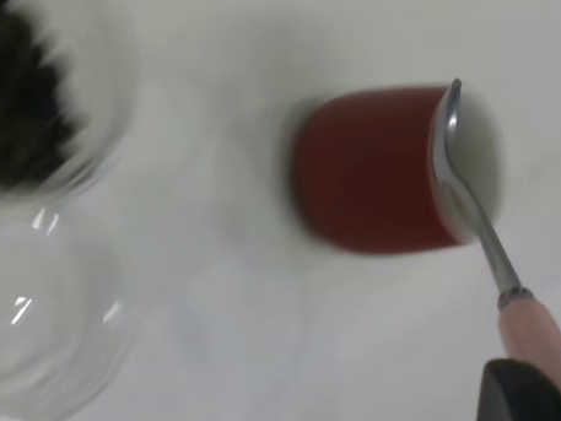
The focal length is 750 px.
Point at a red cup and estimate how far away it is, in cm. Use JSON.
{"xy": [361, 162], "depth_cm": 36.1}
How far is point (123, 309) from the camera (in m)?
0.312
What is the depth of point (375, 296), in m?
0.463
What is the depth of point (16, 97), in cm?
20.5
